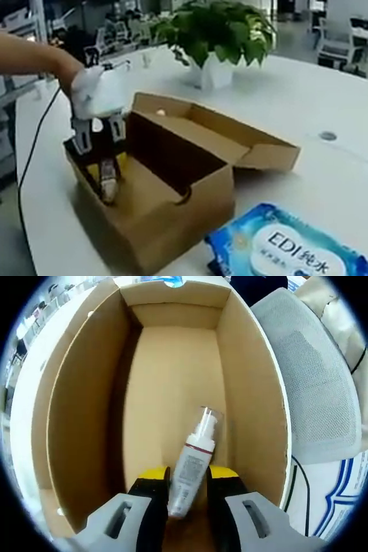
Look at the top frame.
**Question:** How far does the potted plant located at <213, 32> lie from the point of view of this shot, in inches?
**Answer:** Maybe 29.6 inches.

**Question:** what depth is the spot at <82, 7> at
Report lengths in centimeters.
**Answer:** 570.7 centimeters, roughly.

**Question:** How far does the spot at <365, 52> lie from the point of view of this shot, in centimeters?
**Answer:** Estimated at 267.5 centimeters.

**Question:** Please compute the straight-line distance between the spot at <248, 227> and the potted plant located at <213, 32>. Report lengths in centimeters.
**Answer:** Somewhere around 61.4 centimeters.

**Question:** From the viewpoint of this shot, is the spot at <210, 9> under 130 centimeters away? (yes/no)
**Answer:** Yes

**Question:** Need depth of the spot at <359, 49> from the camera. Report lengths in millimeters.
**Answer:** Approximately 2693 millimeters.

